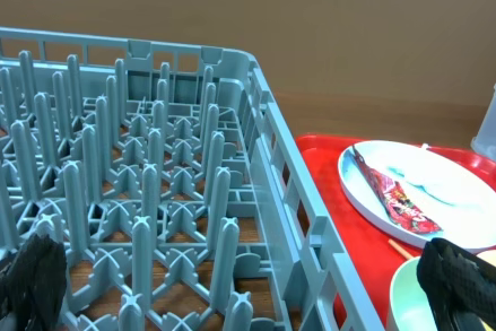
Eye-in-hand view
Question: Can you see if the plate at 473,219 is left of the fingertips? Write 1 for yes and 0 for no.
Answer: 0

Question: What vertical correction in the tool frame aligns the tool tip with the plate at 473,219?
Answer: 7.4in down

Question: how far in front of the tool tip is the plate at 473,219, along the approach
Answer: Approx. 9.4in

